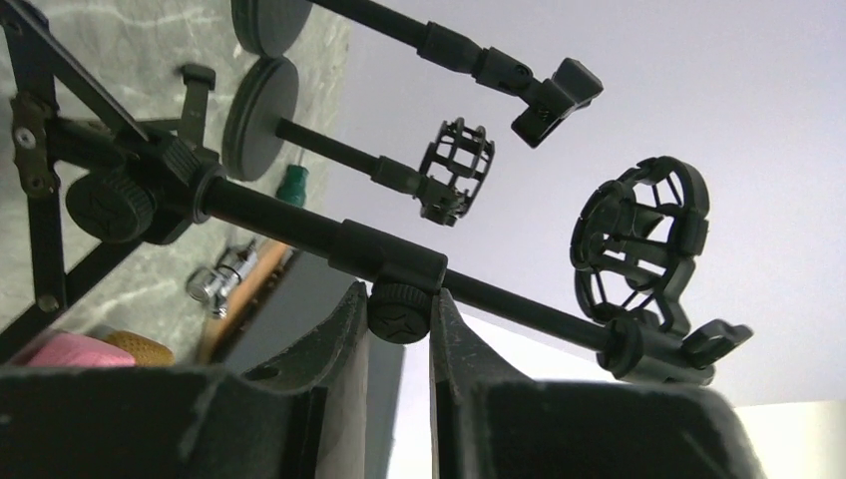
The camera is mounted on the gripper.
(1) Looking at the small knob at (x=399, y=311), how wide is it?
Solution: 1.7 centimeters
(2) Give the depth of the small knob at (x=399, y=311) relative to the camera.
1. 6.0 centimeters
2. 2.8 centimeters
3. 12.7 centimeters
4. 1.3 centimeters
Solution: 3
